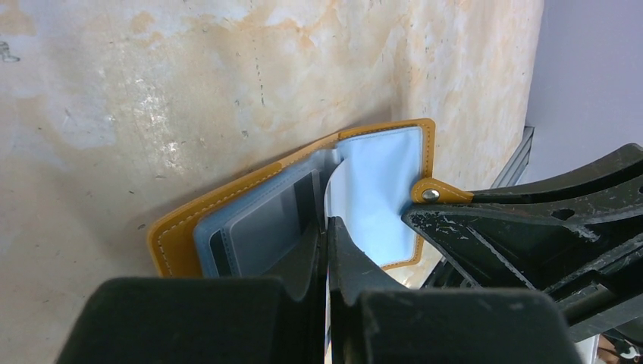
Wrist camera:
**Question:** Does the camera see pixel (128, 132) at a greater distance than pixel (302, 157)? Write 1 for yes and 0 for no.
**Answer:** 0

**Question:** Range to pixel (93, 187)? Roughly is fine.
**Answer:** 9 cm

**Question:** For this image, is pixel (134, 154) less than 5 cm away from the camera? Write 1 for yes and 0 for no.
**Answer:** 0

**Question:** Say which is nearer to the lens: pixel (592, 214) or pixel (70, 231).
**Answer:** pixel (70, 231)

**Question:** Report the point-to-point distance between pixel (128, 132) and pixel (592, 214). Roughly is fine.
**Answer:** 19 cm

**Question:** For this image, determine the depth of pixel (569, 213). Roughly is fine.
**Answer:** 16 cm

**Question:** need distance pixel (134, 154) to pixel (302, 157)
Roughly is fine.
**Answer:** 7 cm

